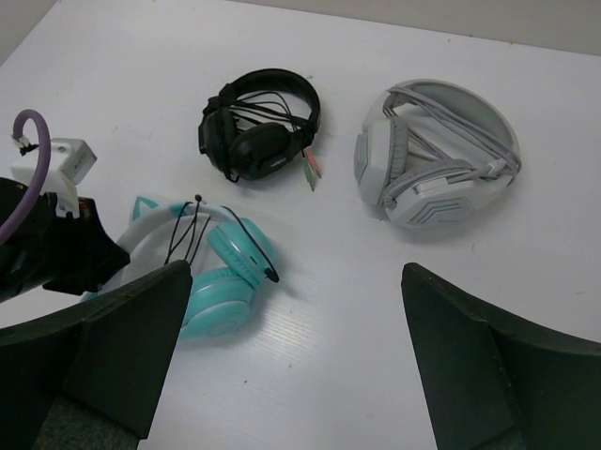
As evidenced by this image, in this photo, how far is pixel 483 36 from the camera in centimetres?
57.6

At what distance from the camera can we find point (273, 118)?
50.0 cm

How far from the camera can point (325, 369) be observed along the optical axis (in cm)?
40.9

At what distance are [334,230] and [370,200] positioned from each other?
66 millimetres

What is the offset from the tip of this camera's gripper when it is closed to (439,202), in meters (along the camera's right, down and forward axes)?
(0.142, -0.040, 0.234)

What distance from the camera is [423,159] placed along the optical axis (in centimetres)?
44.5

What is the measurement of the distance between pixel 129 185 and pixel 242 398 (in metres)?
0.340

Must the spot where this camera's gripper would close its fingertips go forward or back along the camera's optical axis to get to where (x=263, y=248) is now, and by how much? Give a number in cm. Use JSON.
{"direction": "forward", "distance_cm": 26.7}

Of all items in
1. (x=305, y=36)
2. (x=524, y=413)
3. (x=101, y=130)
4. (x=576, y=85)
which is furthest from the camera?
(x=305, y=36)

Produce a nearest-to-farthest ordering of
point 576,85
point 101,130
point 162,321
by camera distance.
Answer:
point 162,321 < point 576,85 < point 101,130

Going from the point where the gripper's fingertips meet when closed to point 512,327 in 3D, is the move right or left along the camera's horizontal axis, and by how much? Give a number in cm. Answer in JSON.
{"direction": "right", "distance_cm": 5.1}

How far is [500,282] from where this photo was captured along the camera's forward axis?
42.8cm

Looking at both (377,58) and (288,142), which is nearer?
(288,142)

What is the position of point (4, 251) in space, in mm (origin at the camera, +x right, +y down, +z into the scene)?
(-216, 21, 258)

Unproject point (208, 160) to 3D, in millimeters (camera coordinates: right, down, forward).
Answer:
(-148, -90, 540)

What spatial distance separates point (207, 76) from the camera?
0.609 m

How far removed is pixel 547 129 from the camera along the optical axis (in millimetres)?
503

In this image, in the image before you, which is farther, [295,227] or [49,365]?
[295,227]

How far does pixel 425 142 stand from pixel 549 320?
0.858ft

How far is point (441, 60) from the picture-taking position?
571mm

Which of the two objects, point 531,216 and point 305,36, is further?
point 305,36

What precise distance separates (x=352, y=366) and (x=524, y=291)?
0.216 meters

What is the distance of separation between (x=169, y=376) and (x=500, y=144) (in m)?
0.470

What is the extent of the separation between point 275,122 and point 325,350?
0.288 meters

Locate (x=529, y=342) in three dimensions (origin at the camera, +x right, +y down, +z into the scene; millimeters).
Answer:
(42, 23, 69)

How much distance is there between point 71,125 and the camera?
0.597 metres

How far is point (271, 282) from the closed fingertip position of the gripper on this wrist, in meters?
0.314
